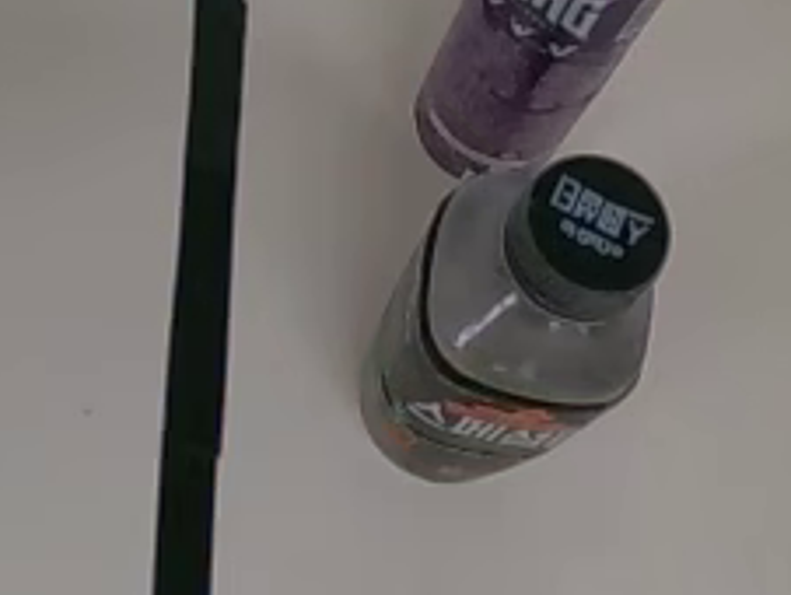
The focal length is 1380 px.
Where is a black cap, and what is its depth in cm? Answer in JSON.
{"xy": [589, 229], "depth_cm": 34.6}
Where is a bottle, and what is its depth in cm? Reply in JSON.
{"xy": [512, 334], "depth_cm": 36.6}
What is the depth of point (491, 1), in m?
0.439
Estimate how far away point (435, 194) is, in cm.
52.3
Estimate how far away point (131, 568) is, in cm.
44.4
